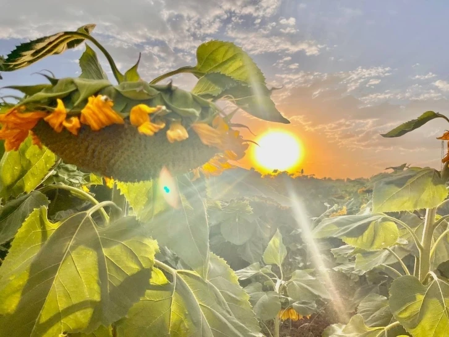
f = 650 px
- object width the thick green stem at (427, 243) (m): 0.02
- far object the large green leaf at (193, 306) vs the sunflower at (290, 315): sunflower
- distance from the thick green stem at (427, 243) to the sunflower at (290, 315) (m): 0.89
